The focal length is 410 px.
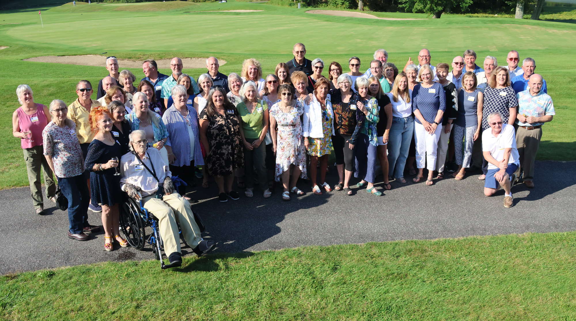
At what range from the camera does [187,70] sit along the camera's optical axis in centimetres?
1491

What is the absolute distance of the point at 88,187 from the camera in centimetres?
624

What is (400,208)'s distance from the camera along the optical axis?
6.33 m

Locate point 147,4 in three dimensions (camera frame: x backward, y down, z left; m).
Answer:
(-51.34, -19.70, 17.74)

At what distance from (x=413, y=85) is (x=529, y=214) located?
2816mm

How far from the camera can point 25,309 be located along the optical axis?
4.13m

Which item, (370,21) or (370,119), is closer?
(370,119)

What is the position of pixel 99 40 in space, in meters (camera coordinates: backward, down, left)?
(-23.38, -6.88, 10.84)

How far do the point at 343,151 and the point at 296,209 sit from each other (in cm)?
138

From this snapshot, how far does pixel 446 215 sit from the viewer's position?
605 cm

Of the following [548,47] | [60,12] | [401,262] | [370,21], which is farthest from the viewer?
[60,12]

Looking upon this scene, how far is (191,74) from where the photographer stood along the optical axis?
13898 mm

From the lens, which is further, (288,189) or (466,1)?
(466,1)

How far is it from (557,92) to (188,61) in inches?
550

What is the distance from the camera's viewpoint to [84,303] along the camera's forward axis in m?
4.19

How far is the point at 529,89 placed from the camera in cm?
716

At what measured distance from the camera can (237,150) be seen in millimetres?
6707

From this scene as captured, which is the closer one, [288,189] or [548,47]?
[288,189]

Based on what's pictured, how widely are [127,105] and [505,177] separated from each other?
20.3ft

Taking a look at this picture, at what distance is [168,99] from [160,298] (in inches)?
154

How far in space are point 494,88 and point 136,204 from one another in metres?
6.22

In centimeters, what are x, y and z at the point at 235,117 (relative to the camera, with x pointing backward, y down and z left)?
(-652, -70, 85)

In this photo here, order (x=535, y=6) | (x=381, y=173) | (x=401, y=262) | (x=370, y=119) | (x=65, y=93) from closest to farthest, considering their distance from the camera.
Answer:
(x=401, y=262) → (x=370, y=119) → (x=381, y=173) → (x=65, y=93) → (x=535, y=6)
